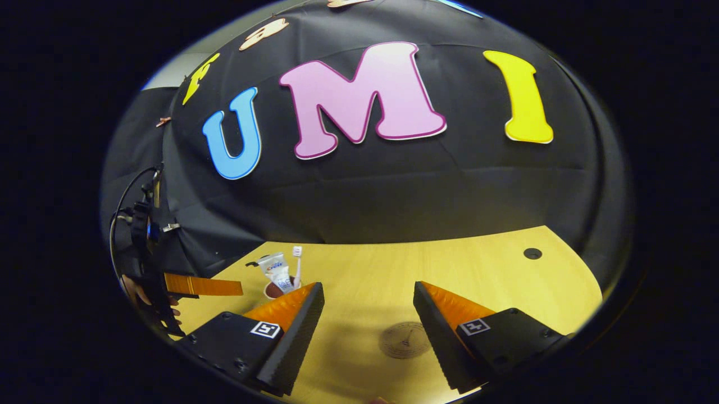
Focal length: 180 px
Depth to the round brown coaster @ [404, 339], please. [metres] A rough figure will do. ~0.23 m.
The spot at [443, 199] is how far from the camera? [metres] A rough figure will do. ~0.40 m.
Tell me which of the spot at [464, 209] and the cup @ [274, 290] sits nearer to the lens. The cup @ [274, 290].
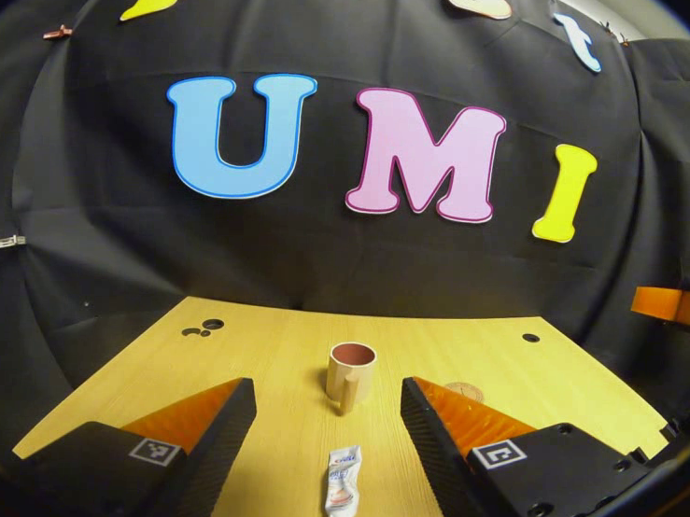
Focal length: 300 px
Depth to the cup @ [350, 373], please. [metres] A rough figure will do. ~0.43 m.
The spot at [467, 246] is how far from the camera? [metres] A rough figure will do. ~0.72 m.
